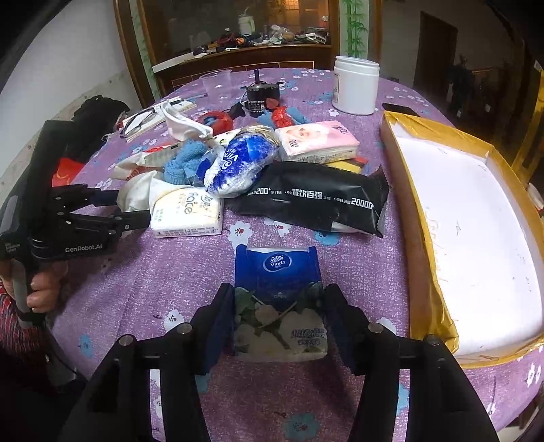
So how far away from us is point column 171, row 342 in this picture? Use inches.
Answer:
Estimated at 2.5 in.
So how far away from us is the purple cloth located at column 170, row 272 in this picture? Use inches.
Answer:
Estimated at 6.2 in.
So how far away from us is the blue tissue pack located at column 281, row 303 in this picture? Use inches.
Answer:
Estimated at 4.3 in.
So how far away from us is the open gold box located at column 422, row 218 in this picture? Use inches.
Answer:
Estimated at 4.8 in.
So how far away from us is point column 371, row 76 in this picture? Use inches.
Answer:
Estimated at 10.2 in.
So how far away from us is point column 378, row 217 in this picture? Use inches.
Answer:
Estimated at 5.5 in.
